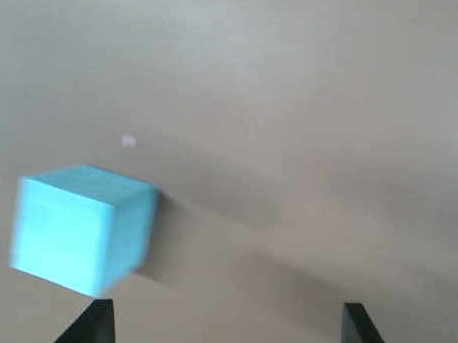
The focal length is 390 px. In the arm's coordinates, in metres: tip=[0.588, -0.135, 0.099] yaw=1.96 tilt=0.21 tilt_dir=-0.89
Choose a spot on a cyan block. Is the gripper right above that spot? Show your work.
Cyan block: at (84, 218)
Where the gripper would land: (268, 243)
Error right in the image ≈ -0.100 m
Error up in the image ≈ 0.029 m
Image right, in the arm's axes = (cos(yaw), sin(yaw)) = (cos(1.96), sin(1.96)) = (-0.379, 0.925)
Image up, in the arm's axes = (-sin(yaw), cos(yaw)) = (-0.925, -0.379)
Move = error right * image right + error up * image up = -0.100 * (-0.379, 0.925) + 0.029 * (-0.925, -0.379) = (0.011, -0.103) m
Goal = tip + move = (0.588, -0.135) + (0.011, -0.103) = (0.599, -0.238) m
Distance to move = sqrt(0.011^2 + (-0.103)^2) = 0.104 m
Lined up (within 0.02 m)? 0.104 >= 0.02, so no
